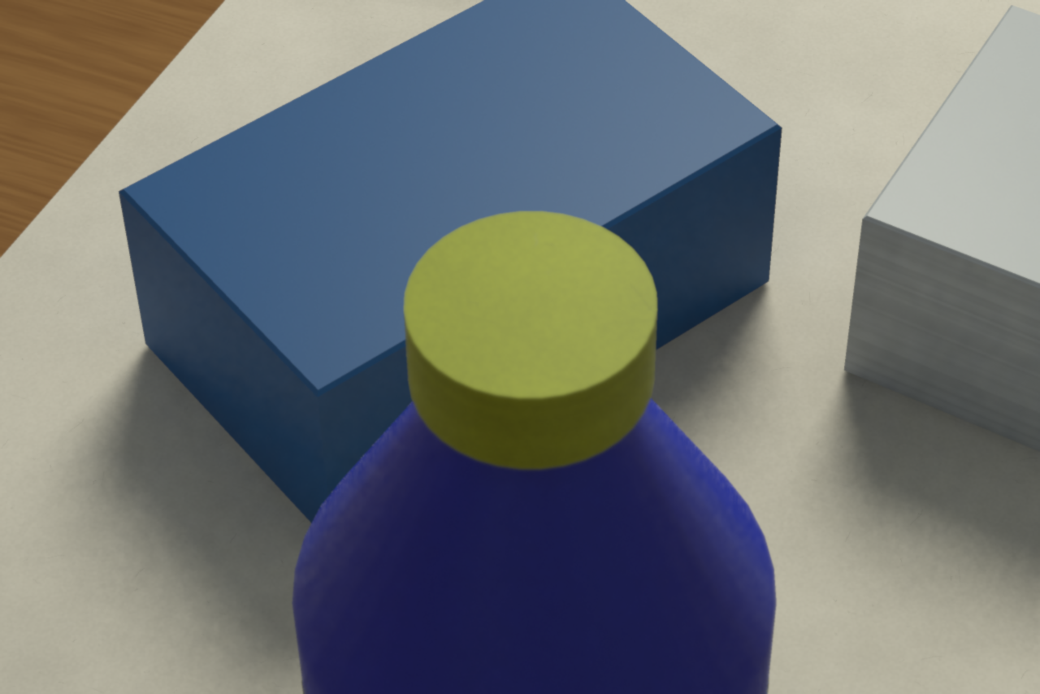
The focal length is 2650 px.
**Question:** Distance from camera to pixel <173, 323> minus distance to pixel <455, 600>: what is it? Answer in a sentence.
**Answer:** Measured from the camera, pixel <173, 323> sits behind pixel <455, 600> by 209mm.

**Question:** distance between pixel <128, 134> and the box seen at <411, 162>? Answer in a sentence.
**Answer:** The distance of pixel <128, 134> from the box seen at <411, 162> is about 101mm.

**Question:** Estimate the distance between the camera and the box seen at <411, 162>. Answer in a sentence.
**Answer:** The distance from the camera to the box seen at <411, 162> is 527mm.

